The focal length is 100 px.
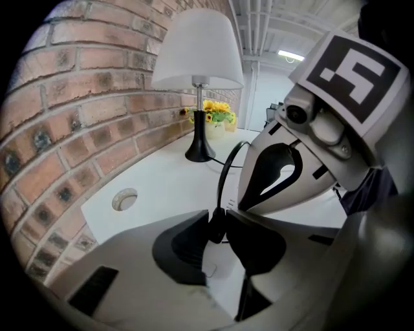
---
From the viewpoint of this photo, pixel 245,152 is 340mm away.
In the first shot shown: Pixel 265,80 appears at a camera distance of 2359mm.
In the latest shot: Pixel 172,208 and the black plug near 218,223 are 91mm apart.
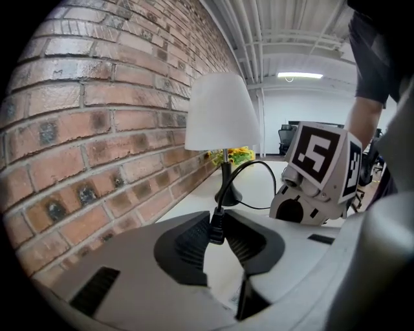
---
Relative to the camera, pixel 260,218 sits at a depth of 76mm.
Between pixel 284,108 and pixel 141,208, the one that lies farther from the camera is pixel 284,108.
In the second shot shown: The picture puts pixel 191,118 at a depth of 197mm.
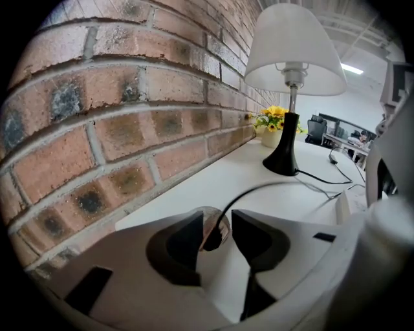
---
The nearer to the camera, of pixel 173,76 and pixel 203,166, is pixel 173,76.
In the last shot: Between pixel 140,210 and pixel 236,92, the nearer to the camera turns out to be pixel 140,210.
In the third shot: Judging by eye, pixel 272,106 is 321mm from the camera.
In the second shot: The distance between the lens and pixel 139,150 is 206mm.
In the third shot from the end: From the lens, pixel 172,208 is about 148mm away.
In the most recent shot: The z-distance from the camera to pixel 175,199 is 139mm.
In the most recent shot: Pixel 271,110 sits 318mm from the camera.
